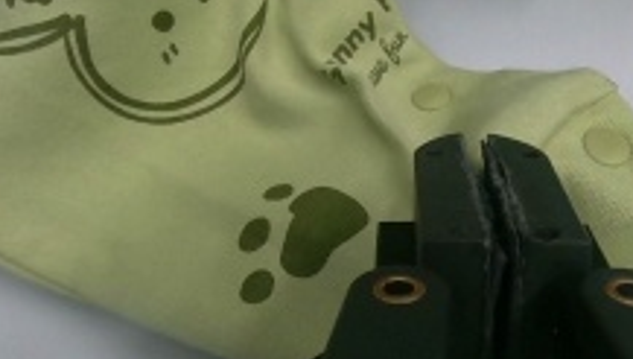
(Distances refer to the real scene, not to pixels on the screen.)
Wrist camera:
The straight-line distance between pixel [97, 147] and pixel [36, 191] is 16mm.
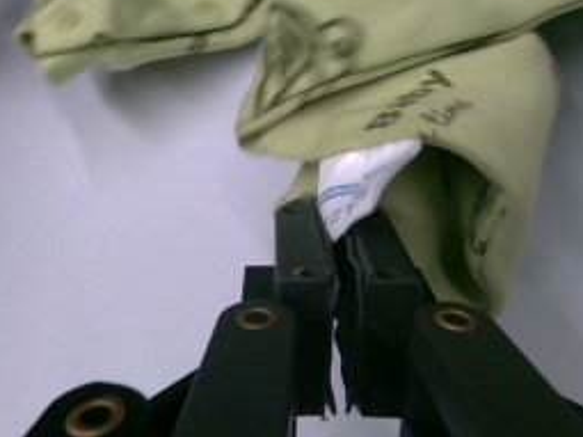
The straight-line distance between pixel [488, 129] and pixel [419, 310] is 36mm.
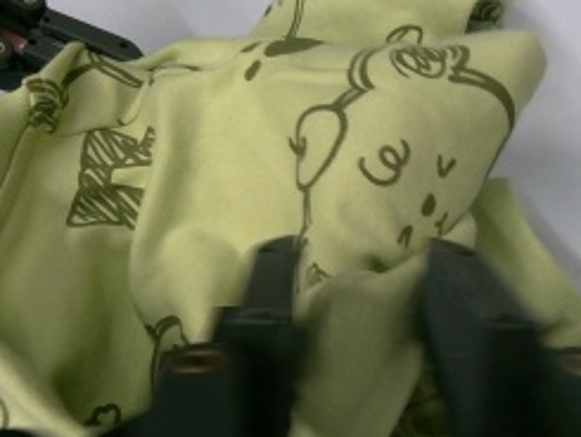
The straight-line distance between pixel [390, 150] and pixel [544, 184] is 89mm.
